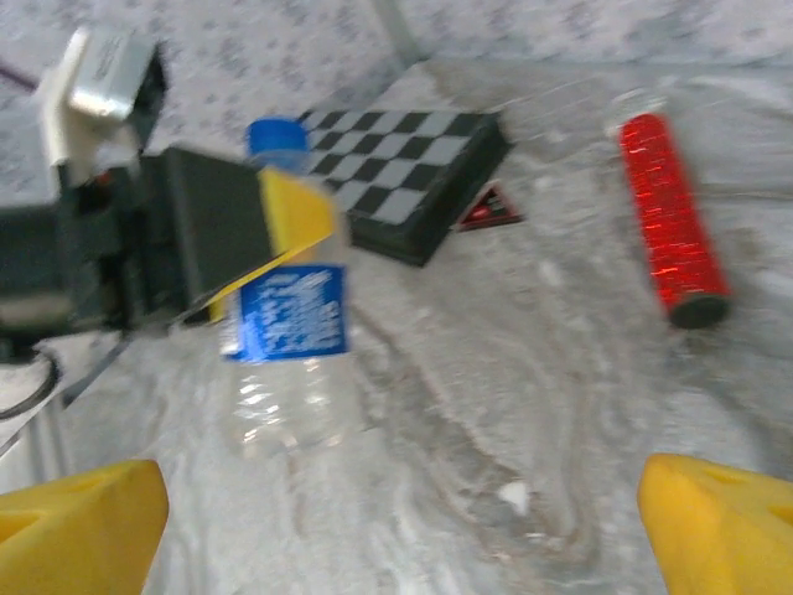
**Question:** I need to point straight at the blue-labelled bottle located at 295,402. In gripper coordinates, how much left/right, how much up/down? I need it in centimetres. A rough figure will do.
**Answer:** 5 centimetres left / 6 centimetres down.

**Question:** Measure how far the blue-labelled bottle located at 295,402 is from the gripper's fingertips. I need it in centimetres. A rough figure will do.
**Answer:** Roughly 13 centimetres.

